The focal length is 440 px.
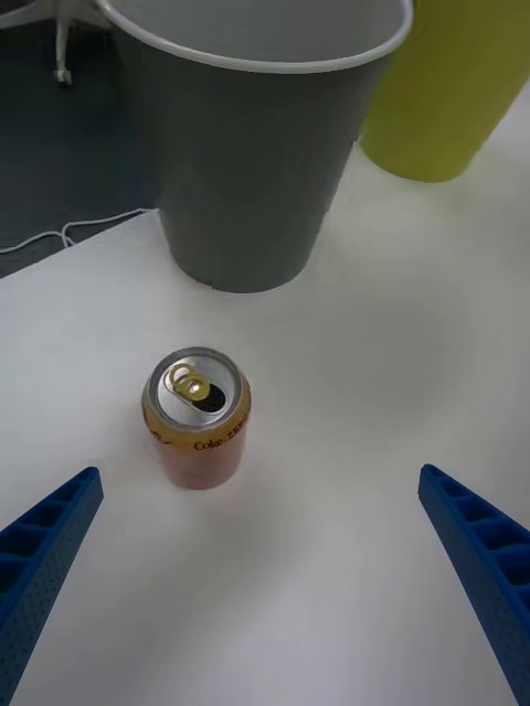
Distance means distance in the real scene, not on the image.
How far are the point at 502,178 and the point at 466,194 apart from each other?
0.072m

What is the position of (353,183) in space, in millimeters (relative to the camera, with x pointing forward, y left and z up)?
(543, -114, 216)

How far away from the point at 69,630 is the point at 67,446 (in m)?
0.129

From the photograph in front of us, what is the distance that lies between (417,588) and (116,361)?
1.010 ft

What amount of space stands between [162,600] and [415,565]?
0.189 metres

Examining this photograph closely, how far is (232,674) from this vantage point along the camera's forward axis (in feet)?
0.934

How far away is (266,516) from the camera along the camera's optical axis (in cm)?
33.5

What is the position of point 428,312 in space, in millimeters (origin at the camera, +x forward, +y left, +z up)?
(453, -173, 45)

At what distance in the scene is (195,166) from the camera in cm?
30.4

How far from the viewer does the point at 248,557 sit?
32.0 centimetres

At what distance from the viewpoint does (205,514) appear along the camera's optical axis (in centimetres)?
33.2

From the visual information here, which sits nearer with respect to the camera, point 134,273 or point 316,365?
point 316,365

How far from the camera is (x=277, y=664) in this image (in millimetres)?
290

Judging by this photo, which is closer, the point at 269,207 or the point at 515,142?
the point at 269,207

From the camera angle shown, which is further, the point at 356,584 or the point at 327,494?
the point at 327,494

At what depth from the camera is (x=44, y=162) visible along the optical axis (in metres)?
1.598

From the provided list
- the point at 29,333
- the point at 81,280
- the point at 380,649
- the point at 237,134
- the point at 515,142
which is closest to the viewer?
the point at 237,134

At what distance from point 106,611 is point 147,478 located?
0.305 ft

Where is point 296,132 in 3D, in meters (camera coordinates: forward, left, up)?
(0.276, -0.021, 0.143)

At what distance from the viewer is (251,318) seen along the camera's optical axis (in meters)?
0.426

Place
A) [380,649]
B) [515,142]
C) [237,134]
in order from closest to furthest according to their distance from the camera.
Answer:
[237,134]
[380,649]
[515,142]

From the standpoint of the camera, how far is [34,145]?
64.62 inches

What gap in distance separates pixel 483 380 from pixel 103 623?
0.380 metres
